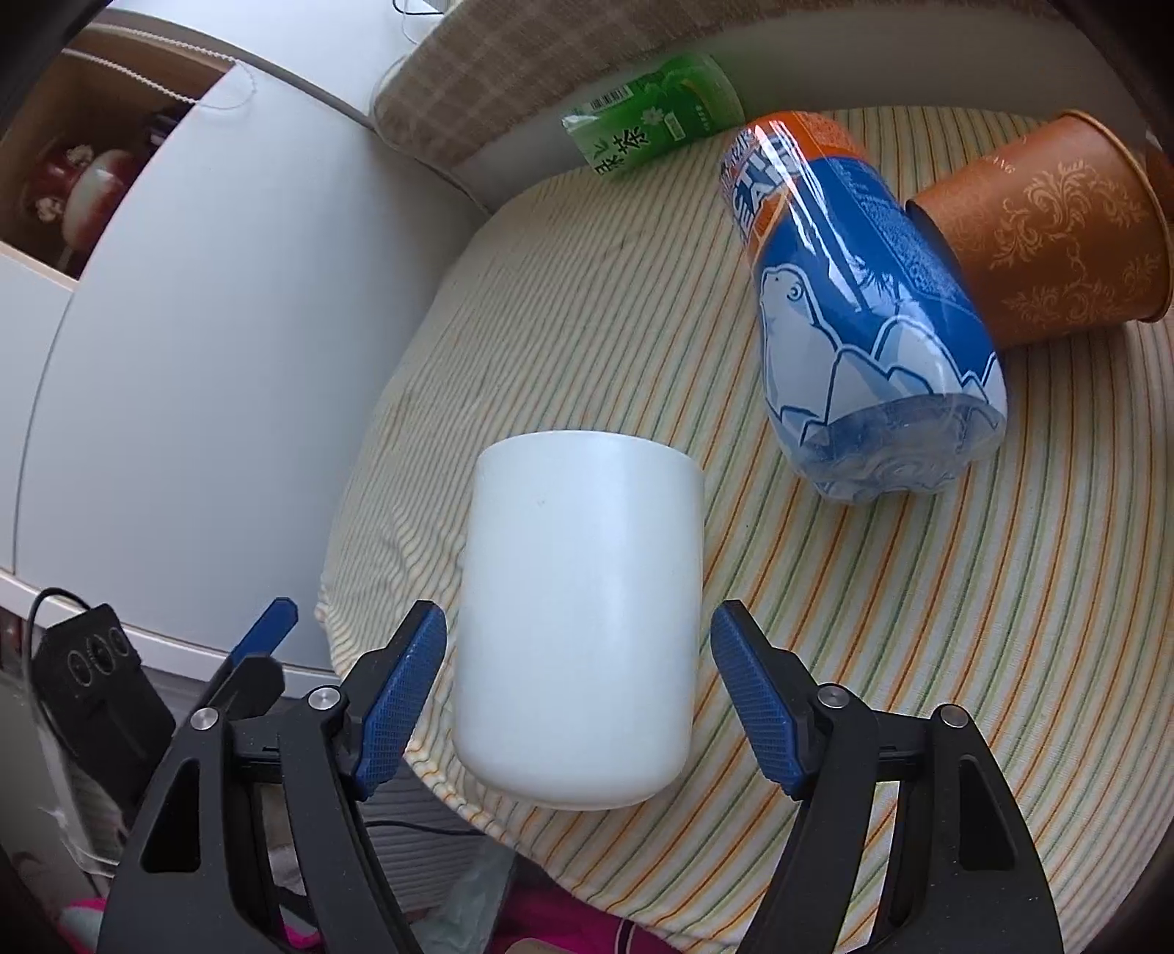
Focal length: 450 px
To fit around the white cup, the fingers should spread 6 centimetres.
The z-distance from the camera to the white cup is 9 centimetres.
